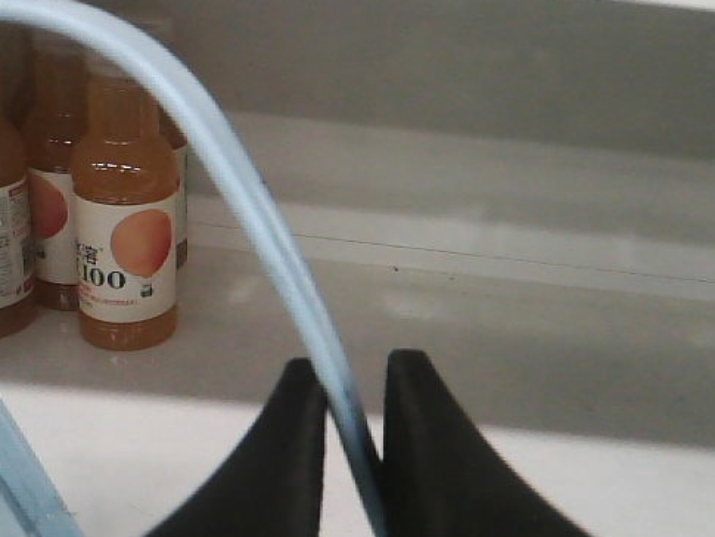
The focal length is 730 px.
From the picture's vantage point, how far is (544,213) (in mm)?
606

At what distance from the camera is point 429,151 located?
592mm

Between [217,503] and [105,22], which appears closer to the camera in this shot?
[217,503]

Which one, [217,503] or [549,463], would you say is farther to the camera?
[549,463]

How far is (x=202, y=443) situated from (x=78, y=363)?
0.107m

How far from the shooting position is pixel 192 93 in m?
0.104

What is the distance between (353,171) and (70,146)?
0.226m

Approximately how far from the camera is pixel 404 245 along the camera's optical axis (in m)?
0.621

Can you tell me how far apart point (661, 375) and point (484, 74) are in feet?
0.852

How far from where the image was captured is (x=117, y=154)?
41.9cm

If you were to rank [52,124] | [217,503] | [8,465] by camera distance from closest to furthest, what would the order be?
[217,503] < [8,465] < [52,124]

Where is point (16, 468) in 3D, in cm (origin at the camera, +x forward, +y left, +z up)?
(25.5, 11.7, -6.8)

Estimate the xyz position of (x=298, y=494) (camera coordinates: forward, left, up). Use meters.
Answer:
(0.077, 0.006, -0.023)

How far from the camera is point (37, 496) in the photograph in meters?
0.258

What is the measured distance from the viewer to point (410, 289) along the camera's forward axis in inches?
23.27

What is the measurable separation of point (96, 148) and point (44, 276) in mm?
119

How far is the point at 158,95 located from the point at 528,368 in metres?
0.451

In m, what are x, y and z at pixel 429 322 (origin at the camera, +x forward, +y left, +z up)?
(0.557, -0.055, -0.041)

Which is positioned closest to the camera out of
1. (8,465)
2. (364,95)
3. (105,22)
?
(105,22)

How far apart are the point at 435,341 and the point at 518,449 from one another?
0.383ft

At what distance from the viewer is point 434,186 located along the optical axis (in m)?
0.602

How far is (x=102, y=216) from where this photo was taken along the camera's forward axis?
424mm

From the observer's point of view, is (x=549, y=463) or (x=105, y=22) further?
(x=549, y=463)
